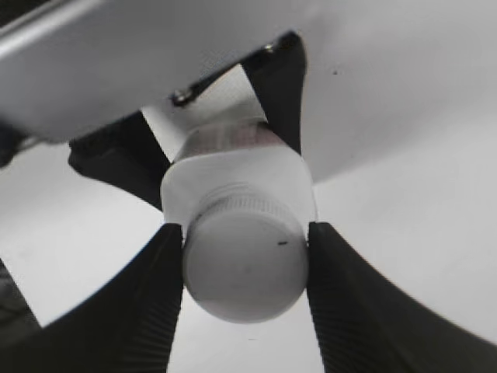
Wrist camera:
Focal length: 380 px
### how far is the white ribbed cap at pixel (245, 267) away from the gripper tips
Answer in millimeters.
Around 13 mm to the white ribbed cap at pixel (245, 267).

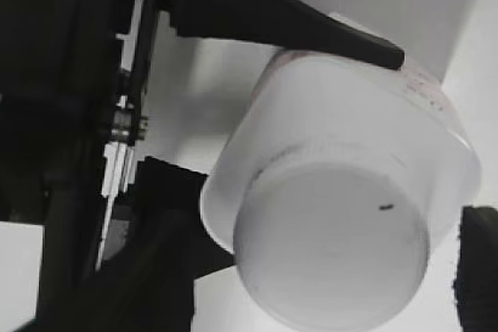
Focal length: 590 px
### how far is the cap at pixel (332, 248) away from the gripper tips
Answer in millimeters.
Around 10 mm to the cap at pixel (332, 248).

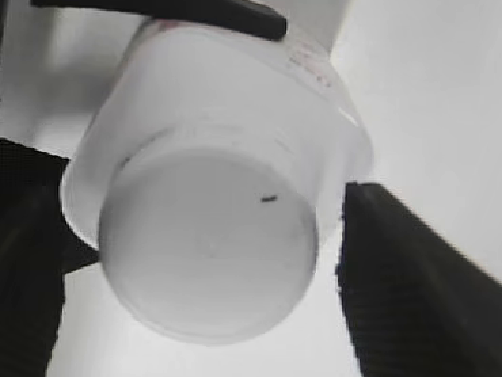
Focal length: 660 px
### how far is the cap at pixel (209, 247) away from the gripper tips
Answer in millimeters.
Around 10 mm to the cap at pixel (209, 247).

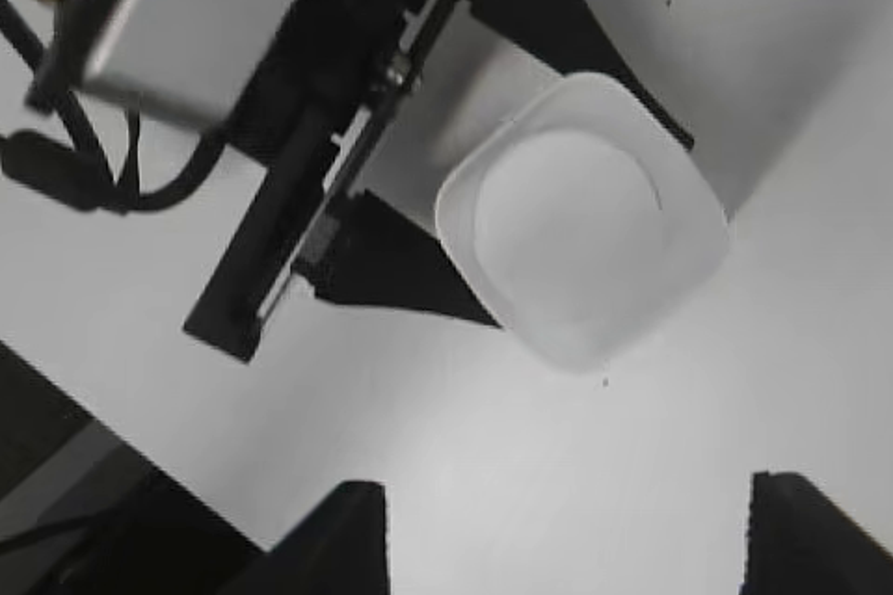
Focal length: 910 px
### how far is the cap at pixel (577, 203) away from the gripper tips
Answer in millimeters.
Around 78 mm to the cap at pixel (577, 203).

